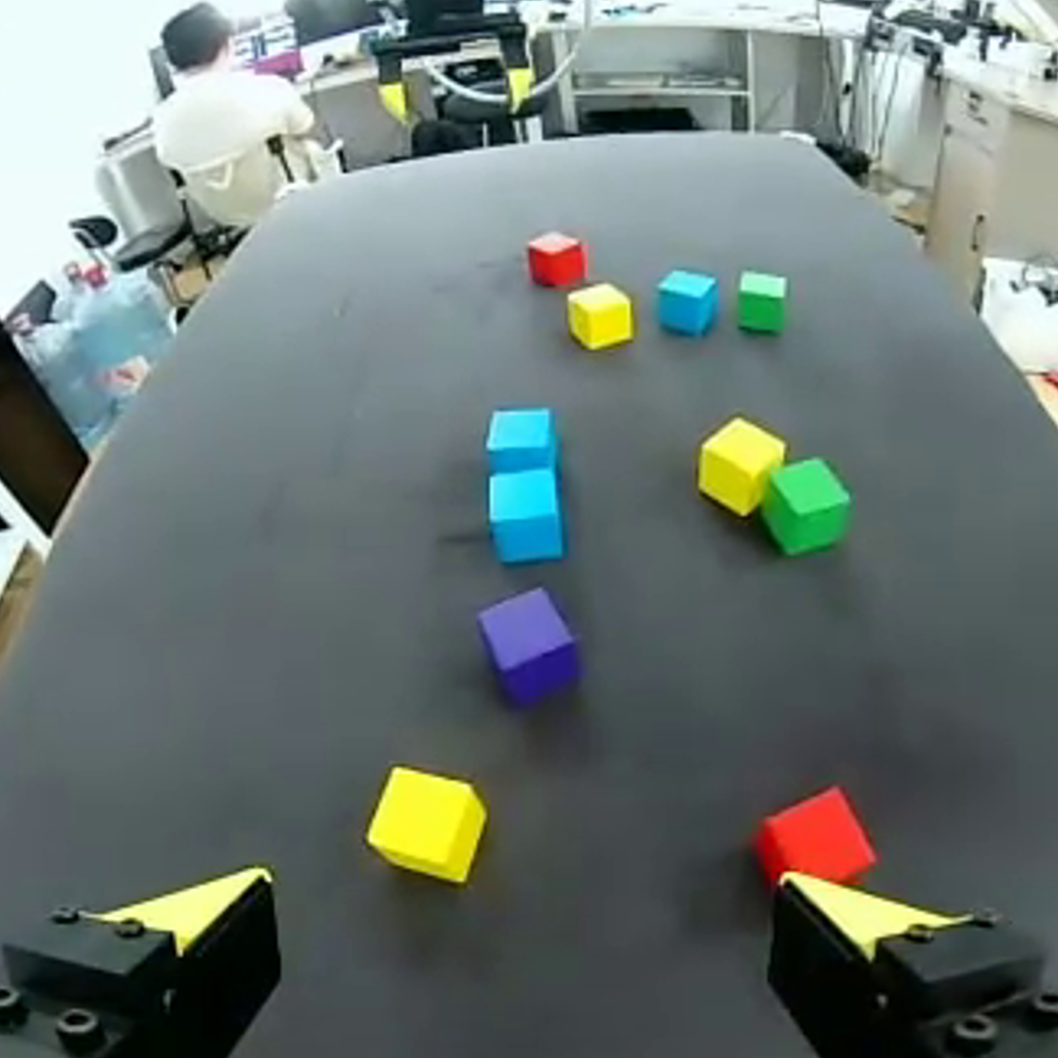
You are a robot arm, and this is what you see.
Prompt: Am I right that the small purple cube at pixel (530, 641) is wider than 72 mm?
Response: No

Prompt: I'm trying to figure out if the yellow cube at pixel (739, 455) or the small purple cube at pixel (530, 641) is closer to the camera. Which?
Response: The small purple cube

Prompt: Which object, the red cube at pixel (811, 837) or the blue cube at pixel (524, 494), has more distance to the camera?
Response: The blue cube

